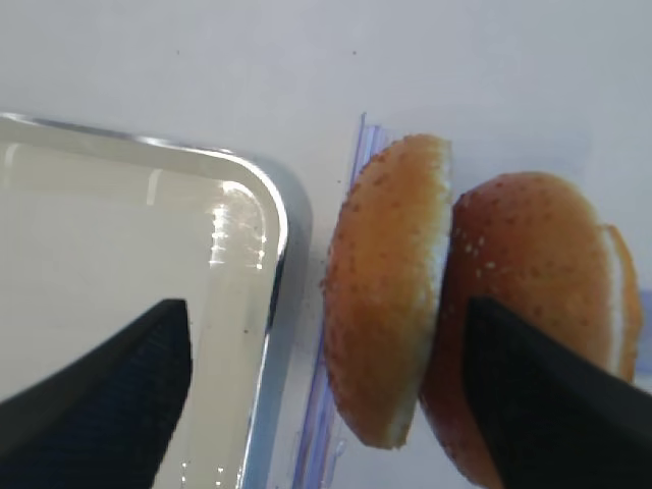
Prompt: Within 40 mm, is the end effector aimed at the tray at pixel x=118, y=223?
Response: no

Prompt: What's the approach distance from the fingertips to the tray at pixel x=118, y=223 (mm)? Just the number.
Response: 89

